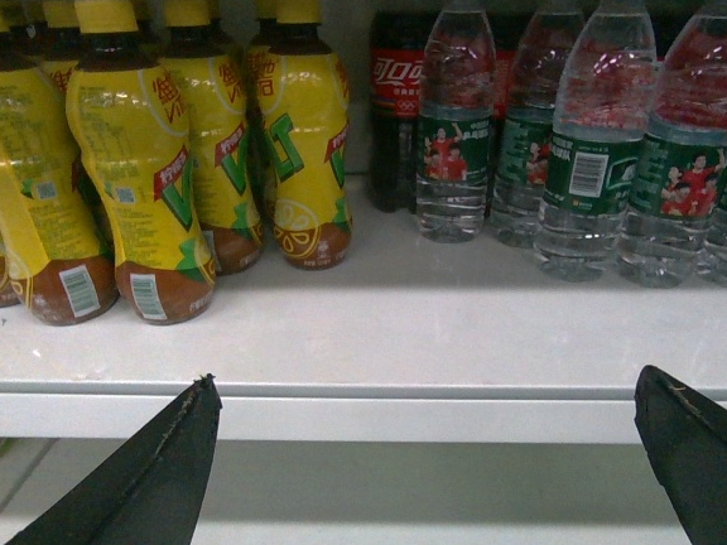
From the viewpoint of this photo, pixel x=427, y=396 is 0.308m away.
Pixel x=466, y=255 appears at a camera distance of 0.452m.
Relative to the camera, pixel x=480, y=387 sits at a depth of 0.303m.
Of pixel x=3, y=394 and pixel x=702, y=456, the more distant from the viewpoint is pixel x=3, y=394.
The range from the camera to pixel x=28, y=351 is 0.337m.
